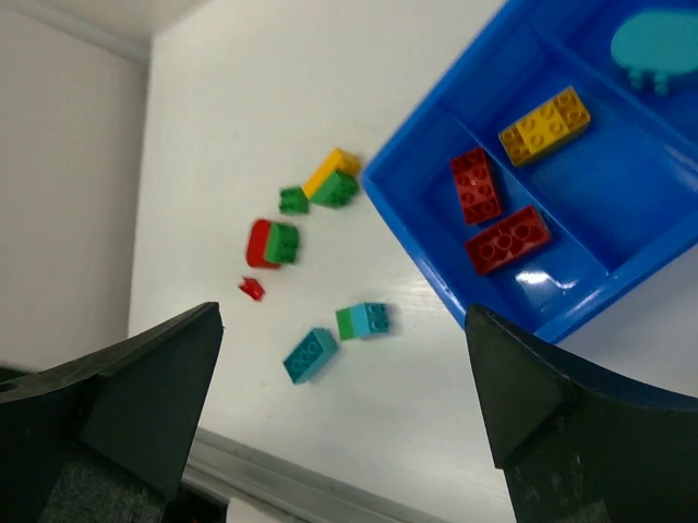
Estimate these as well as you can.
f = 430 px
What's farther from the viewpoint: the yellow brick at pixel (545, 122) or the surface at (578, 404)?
The yellow brick at pixel (545, 122) is further.
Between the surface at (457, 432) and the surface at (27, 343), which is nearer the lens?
The surface at (457, 432) is closest.
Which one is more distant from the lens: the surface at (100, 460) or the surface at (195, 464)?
The surface at (195, 464) is the more distant one.
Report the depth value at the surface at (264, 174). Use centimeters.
The surface at (264, 174) sits about 58.3 cm away.
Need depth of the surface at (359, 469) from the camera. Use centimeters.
It's about 44.1 cm away.
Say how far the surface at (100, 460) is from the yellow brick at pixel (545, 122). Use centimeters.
Estimated: 35.0 cm.
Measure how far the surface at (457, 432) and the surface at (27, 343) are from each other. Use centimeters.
That's roughly 72.9 cm.
